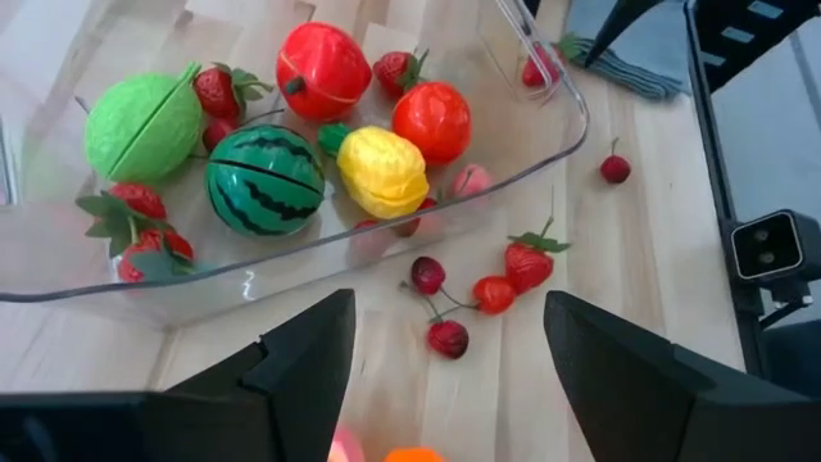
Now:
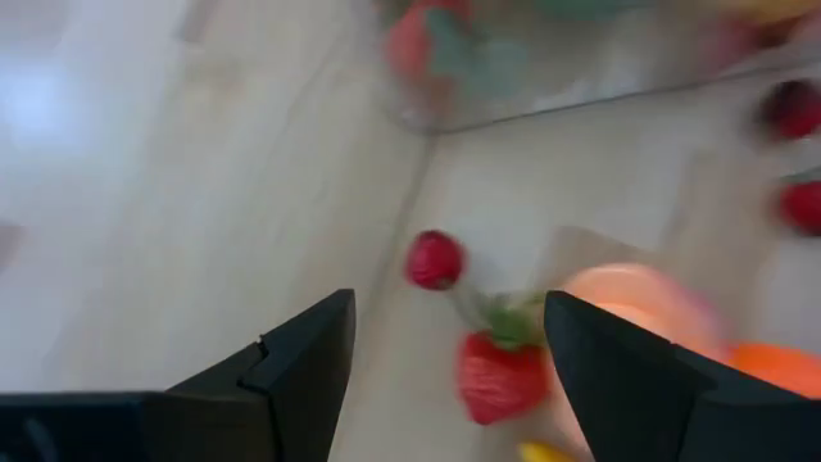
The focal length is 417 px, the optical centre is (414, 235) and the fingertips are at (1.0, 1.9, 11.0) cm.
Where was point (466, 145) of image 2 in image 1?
[199, 334]
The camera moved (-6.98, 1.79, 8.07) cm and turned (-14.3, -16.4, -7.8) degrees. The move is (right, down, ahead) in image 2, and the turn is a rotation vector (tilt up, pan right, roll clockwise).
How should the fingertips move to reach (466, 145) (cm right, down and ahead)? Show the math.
Match in image 1: (199, 334)
Lens distortion: small
With the camera's turn undone = (199, 334) rotated by (14.3, 16.4, 7.8) degrees = (333, 205)
Shift in x = 333 − 466 = -133 px
Pixels from centre = 333 − 414 = -81 px
Depth = (focal length × move right − pixels from centre × move ahead) ÷ shift = (417 × (-6.98) − (-81) × 8.07) ÷ (-133) = (-2910.66 − (-653.67)) ÷ (-133) = -2256.99 ÷ (-133) = 17.0 cm
Right of the camera = (x − centre x) × depth ÷ focal length = (466 − 414) × 17.0 ÷ 417 = 2.1 cm
Down from the camera = (y − centre y) × depth ÷ focal length = (145 − 235) × 17.0 ÷ 417 = -3.7 cm
Offset = (right, down, depth) − fingertips = (2.1, -3.7, 17.0) − (1.0, 1.9, 11.0) = (1.1, -5.6, 6.0) cm
Would closing now pinch that exact spot? no
